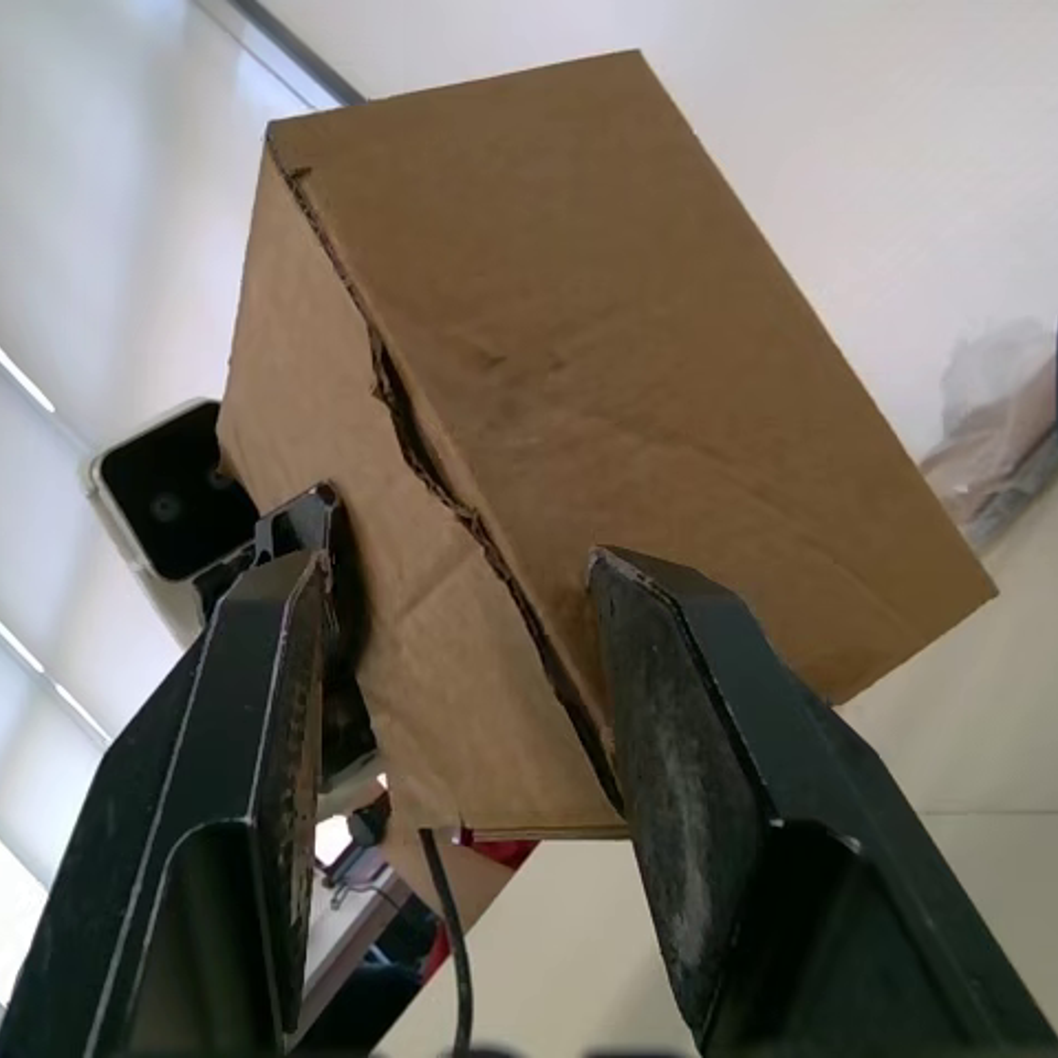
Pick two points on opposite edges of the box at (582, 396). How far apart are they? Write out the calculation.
True span ≈ 7.9 cm
Edges: (356, 534), (788, 272)
Apparent span = √((788 − 356)² + (534 − 272)²) = 505 px
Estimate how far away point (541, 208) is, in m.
0.125
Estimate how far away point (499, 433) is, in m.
0.110
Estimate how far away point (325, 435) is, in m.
0.136
